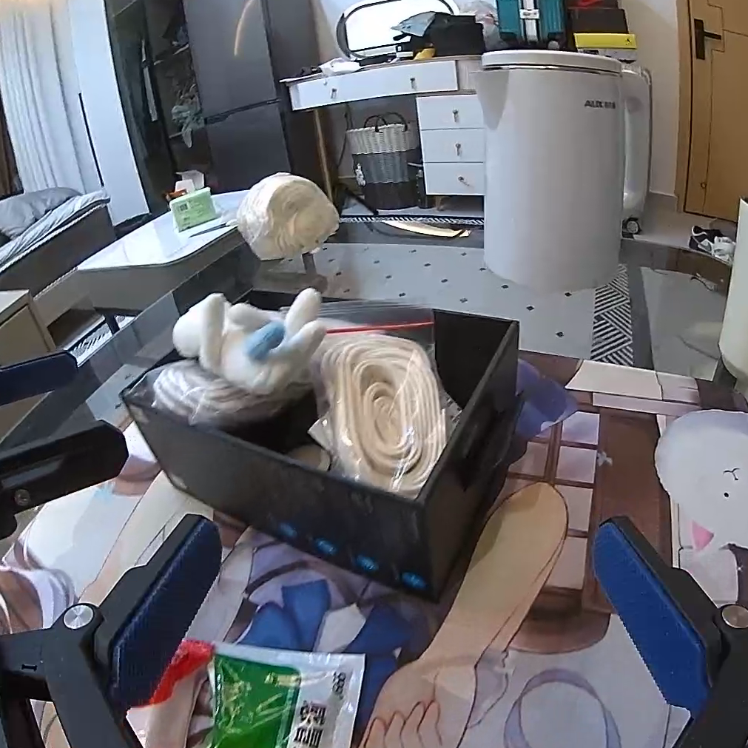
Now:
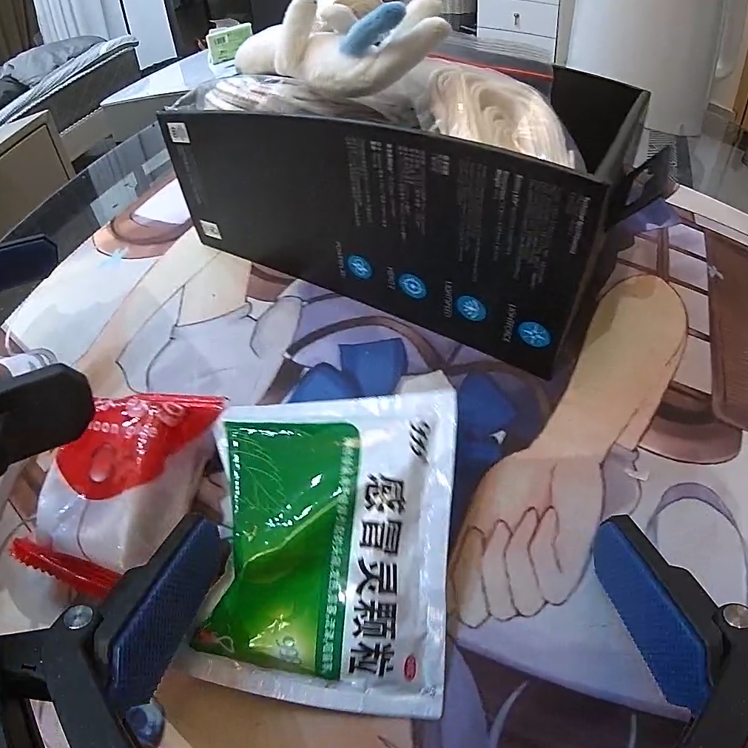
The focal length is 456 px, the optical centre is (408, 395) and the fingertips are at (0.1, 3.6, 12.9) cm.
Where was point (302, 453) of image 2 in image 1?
[262, 683]
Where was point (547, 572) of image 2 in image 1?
[432, 745]
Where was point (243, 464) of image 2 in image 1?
[220, 686]
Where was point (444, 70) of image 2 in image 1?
[335, 349]
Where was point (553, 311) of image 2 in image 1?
[420, 568]
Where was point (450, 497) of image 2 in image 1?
[355, 715]
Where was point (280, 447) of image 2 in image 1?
[248, 678]
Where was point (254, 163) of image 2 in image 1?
[197, 449]
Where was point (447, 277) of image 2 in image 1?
[346, 542]
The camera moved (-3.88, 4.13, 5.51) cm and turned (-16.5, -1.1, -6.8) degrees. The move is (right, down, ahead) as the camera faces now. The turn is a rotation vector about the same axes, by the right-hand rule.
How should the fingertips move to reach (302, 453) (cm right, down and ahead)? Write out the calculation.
Same point in image 1: (262, 683)
Lens distortion: too large to triangulate
Depth ~ 11.4 cm
Right of the camera = (x - centre x) * depth / focal length = (302 - 408) * 11.4 / 456 = -2.7 cm
Down from the camera = (y - centre y) * depth / focal length = (453 - 395) * 11.4 / 456 = 1.5 cm
Offset = (right, down, depth) - fingertips = (-2.7, 1.5, 11.4) - (0.1, 3.6, 12.9) = (-2.8, -2.1, -1.5) cm
If I closed now, would that point be between the fingertips? no
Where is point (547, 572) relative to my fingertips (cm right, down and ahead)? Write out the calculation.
Same point in image 1: (432, 745)
Lens distortion: too large to triangulate
Depth ~ 11.2 cm
Right of the camera ~ 3.8 cm
Down from the camera ~ 4.8 cm
Offset = (right, down, depth) - fingertips = (3.8, 4.8, 11.2) - (0.1, 3.6, 12.9) = (3.7, 1.2, -1.7) cm
If I closed now, would that point be between the fingertips? maybe
